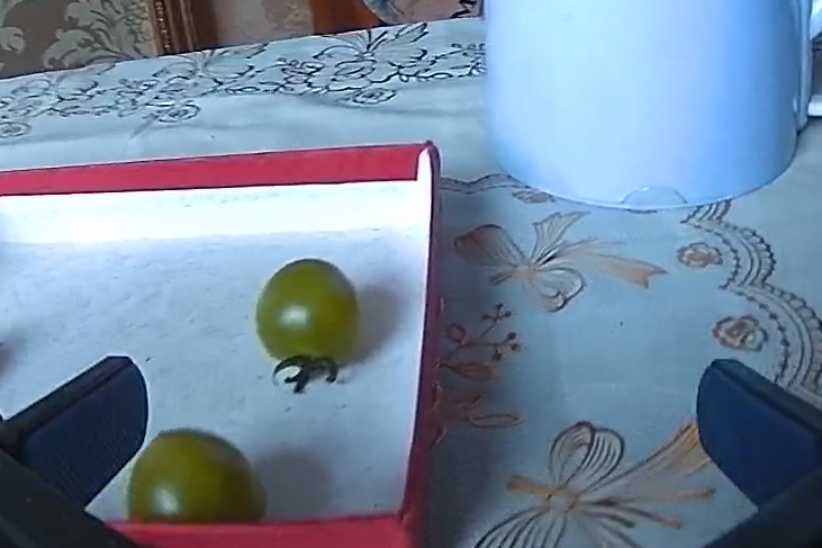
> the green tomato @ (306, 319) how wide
33 mm
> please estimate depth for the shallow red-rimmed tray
332 mm
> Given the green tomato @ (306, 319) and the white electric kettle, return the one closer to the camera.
the green tomato
